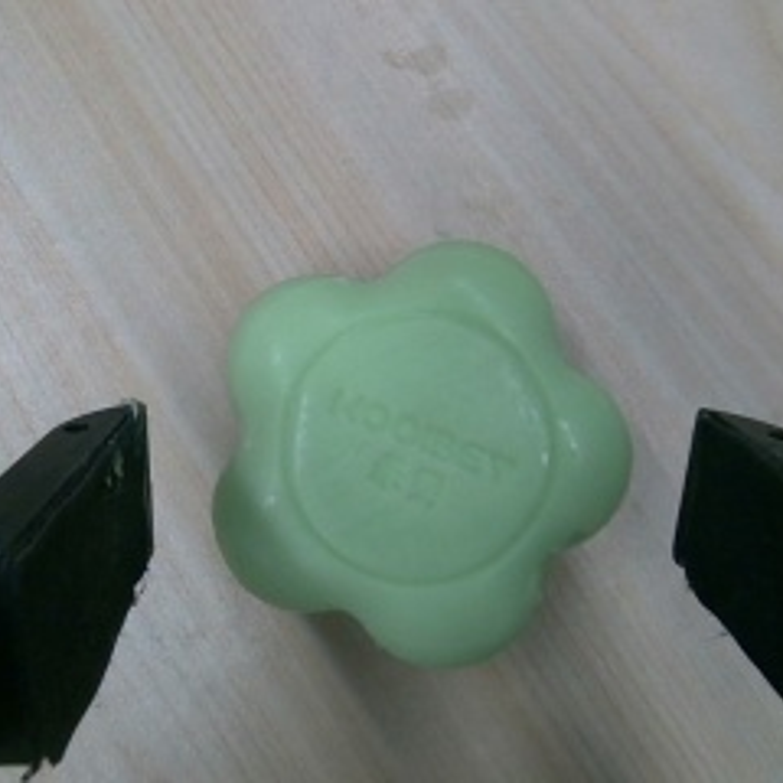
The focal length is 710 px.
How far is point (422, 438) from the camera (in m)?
0.099
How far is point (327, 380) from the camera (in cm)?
10.0
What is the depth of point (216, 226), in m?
0.136
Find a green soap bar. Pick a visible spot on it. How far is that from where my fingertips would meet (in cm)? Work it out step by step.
Where the fingertips would meet: at (400, 445), depth ≈ 11.2 cm
Green soap bar: at (429, 464), depth ≈ 9.9 cm
Ahead = object depth - fingertip depth = 9.9 - 11.2 = -1.3 cm
Right of the fingertips ≈ 0.3 cm
Down from the fingertips ≈ 0.2 cm
Distance = sqrt(ahead^2 + right^2 + down^2) = sqrt((-1.3)^2 + 0.3^2 + 0.2^2) = 1.3 cm
